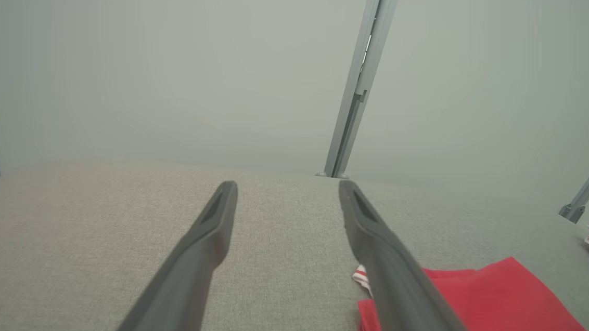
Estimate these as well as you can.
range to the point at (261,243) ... 0.28 m
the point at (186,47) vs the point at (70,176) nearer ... the point at (70,176)
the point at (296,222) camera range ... 0.33 m
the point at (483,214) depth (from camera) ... 0.45 m
